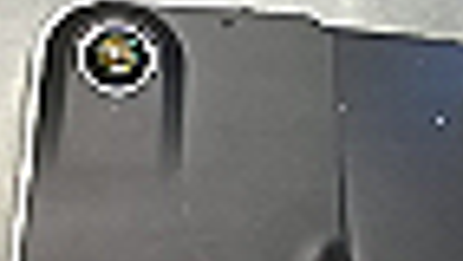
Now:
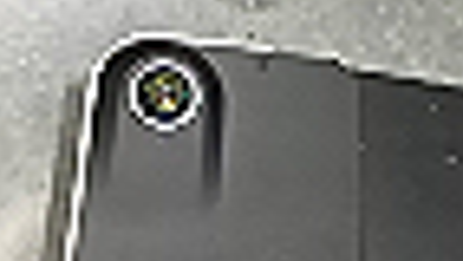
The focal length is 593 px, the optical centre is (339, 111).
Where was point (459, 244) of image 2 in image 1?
[452, 206]
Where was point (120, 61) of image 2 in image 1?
[68, 25]
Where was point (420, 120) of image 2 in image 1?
[405, 76]
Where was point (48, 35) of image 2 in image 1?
[17, 11]
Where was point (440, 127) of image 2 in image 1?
[427, 82]
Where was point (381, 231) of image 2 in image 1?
[365, 196]
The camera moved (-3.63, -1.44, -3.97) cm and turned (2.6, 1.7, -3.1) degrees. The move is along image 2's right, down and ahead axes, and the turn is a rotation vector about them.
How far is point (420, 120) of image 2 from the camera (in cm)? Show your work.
Match in image 1: (405, 76)
Lens distortion: small
With the camera's turn undone = (405, 76) rotated by (-2.6, -1.7, 3.1) degrees = (388, 106)
Disparity in x = 388 - 420 = -32 px
Pixels from centre = 388 - 339 = 49 px
Depth = (focal length * move right - pixels from centre * move ahead) / disparity = (593 * (-3.63) - 49 * (-3.97)) / (-32) = (-2152.59 - (-194.53)) / (-32) = -1958.06 / (-32) = 61.2 cm
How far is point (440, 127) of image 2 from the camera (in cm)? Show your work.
Match in image 1: (427, 82)
Lens distortion: small
With the camera's turn undone = (427, 82) rotated by (-2.6, -1.7, 3.1) degrees = (410, 113)
Disparity in x = 410 - 440 = -30 px
Pixels from centre = 410 - 339 = 71 px
Depth = (focal length * move right - pixels from centre * move ahead) / disparity = (593 * (-3.63) - 71 * (-3.97)) / (-30) = (-2152.59 - (-281.87)) / (-30) = -1870.72 / (-30) = 62.4 cm
